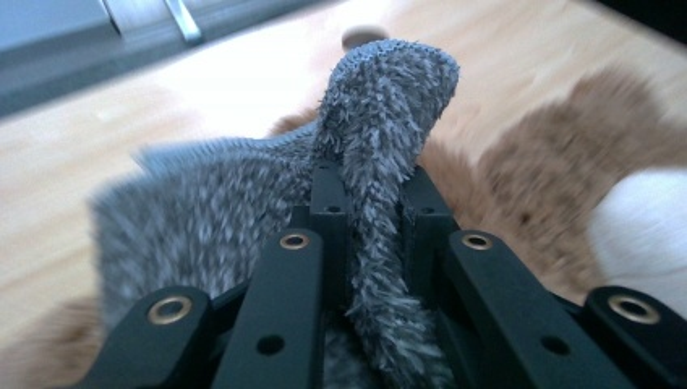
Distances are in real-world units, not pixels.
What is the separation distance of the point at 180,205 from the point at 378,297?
0.072 meters

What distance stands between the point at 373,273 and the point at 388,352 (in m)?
0.018

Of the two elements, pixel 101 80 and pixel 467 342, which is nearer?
pixel 467 342

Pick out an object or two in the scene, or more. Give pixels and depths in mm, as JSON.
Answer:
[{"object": "worktop", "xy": [201, 89], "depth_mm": 327}, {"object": "grey cloth", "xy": [381, 104], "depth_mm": 103}]

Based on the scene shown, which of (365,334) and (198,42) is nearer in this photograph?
(365,334)

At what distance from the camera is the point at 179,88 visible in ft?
1.078

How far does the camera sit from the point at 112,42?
143.8 cm

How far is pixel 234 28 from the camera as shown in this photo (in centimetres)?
148.4

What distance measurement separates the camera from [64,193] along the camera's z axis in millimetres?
265

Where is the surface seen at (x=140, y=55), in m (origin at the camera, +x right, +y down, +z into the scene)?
(-0.814, -0.556, 1.396)

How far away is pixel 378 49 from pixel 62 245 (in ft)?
0.841

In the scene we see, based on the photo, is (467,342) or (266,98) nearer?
(467,342)

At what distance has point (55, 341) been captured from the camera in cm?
20.7

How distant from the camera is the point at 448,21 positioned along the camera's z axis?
0.384 meters

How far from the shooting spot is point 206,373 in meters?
0.058

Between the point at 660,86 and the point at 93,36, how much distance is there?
1835 millimetres

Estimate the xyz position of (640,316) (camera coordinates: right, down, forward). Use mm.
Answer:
(49, 20, 58)

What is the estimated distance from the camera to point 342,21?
38.6 centimetres
